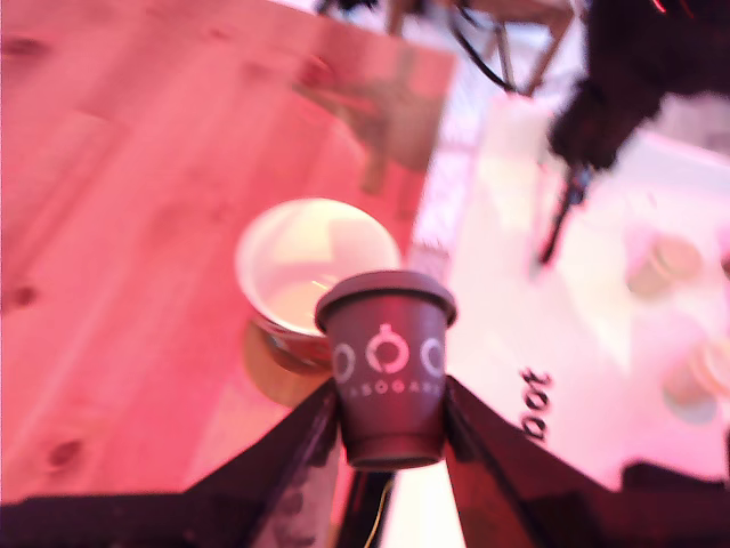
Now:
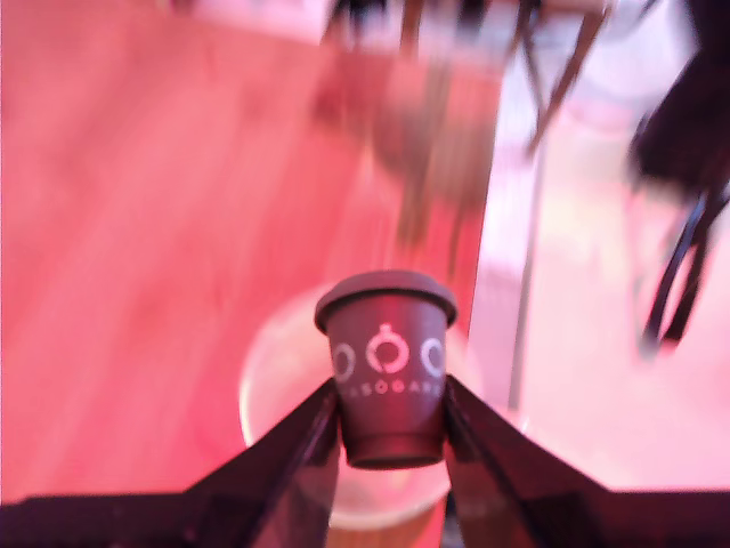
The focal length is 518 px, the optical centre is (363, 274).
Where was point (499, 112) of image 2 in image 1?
[451, 94]
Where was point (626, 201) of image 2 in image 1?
[540, 173]
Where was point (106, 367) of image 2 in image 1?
[130, 260]
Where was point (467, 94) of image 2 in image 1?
[427, 77]
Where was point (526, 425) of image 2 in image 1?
hidden
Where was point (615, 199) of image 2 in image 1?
[532, 170]
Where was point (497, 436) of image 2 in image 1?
on the gripper
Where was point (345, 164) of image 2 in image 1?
[323, 125]
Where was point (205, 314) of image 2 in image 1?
[207, 229]
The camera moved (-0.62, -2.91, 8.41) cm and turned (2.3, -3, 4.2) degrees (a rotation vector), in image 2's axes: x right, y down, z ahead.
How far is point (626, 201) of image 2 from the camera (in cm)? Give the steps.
In image 1: (540, 173)
Lens distortion: small
With the camera's turn undone = (540, 173) rotated by (-2.3, 3, -4.2) degrees = (562, 179)
Parallax in x = 562 - 626 = -64 px
Pixels from centre = 562 - 363 = 199 px
Depth = (focal length * move right - pixels from centre * move ahead) / parallax = (518 * (-0.62) - 199 * 8.41) / (-64) = (-321.16 - 1673.59) / (-64) = -1994.75 / (-64) = 31.2 cm
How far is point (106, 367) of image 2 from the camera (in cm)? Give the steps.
In image 1: (130, 260)
Lens distortion: small
With the camera's turn undone = (130, 260) rotated by (-2.3, 3, -4.2) degrees = (162, 297)
Parallax in y = 297 - 367 = -70 px
Pixels from centre = 297 - 274 = 23 px
Depth = (focal length * move down - pixels from centre * move ahead) / parallax = (518 * (-2.91) - 23 * 8.41) / (-70) = (-1507.38 - 193.43) / (-70) = -1700.81 / (-70) = 24.3 cm
